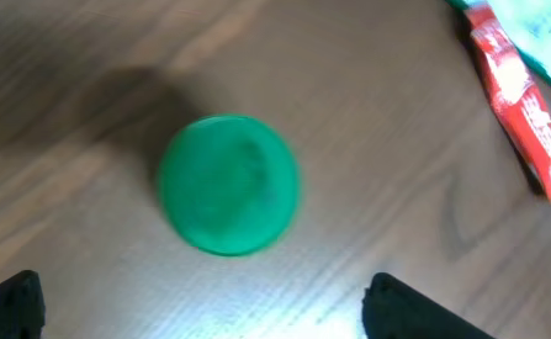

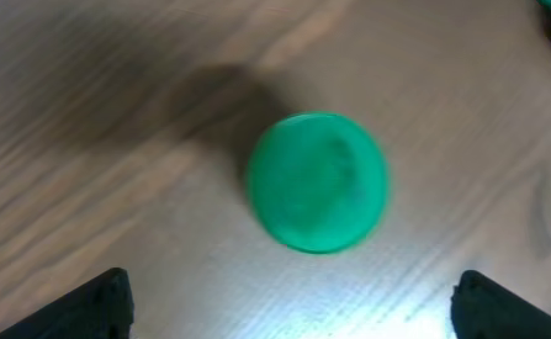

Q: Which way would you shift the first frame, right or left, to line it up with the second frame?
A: Right.
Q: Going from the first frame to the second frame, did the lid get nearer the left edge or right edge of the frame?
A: Right edge.
